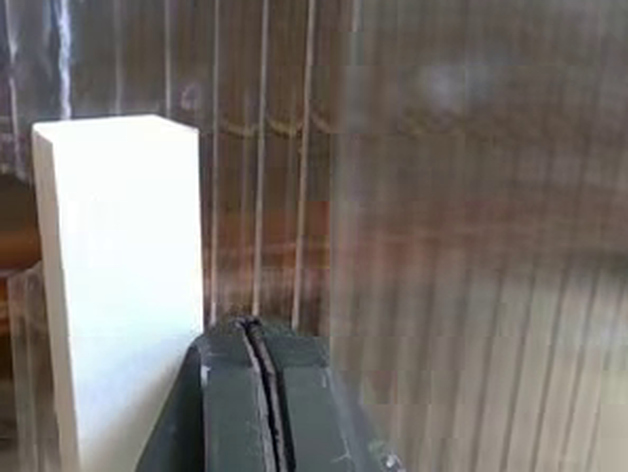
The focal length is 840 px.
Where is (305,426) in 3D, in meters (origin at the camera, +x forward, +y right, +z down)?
(0.078, -0.001, 0.018)

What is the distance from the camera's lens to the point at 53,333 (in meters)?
0.10

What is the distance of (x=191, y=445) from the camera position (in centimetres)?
7.8

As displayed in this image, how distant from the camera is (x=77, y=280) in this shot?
9.6 centimetres

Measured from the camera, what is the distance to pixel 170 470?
2.96 inches

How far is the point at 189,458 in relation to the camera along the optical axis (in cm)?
7.6

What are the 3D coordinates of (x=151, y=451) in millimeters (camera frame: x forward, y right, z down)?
(79, -16, 21)

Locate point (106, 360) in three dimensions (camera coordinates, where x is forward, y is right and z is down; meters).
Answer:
(0.097, -0.025, 0.015)

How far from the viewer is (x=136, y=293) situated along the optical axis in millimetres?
98

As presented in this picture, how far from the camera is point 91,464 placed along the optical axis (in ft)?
0.33

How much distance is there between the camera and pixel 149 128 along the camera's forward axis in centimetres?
10.3

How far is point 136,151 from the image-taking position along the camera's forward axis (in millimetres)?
97
